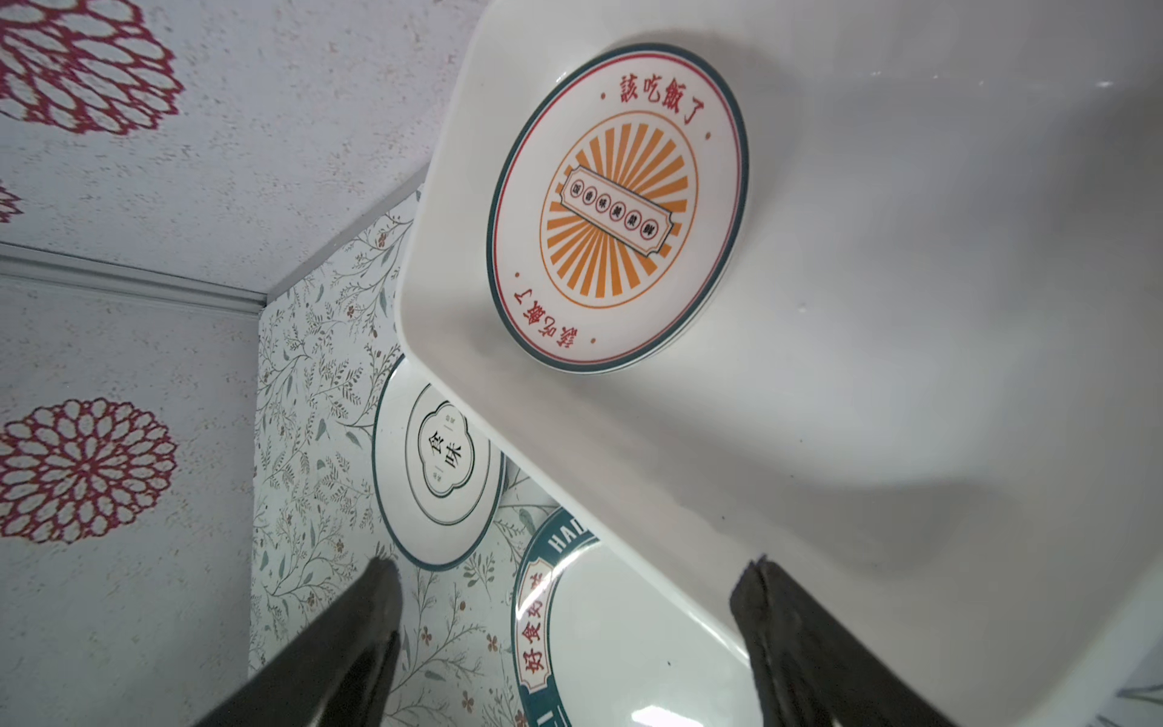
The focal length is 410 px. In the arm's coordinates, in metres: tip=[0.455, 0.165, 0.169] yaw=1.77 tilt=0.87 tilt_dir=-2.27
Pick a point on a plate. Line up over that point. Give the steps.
Plate: at (438, 465)
Going straight down, the gripper lands at: (745, 505)
Gap right in the image: about -0.260 m
Gap up in the image: about 0.007 m
Image right, in the arm's axes = (cos(yaw), sin(yaw)) = (cos(1.77), sin(1.77)) = (-0.198, 0.980)
Image up, in the arm's axes = (-sin(yaw), cos(yaw)) = (-0.980, -0.198)
Move = gap right * image right + gap up * image up = -0.260 * (-0.198, 0.980) + 0.007 * (-0.980, -0.198) = (0.045, -0.256) m
Goal = tip + move = (0.455, 0.165) + (0.045, -0.256) = (0.500, -0.091) m
Length of the move = sqrt(0.045^2 + (-0.256)^2) = 0.260 m
Already lined up (within 0.02 m)? 0.260 >= 0.02, so no
